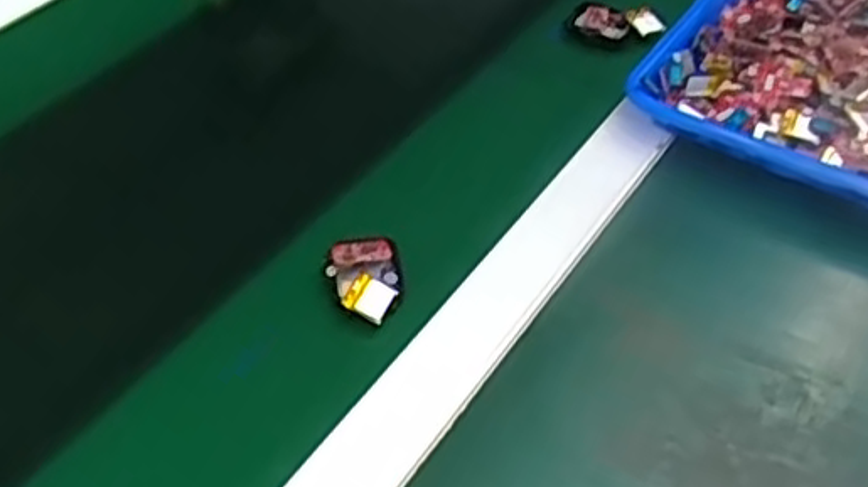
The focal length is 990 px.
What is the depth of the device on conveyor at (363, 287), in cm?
50.8
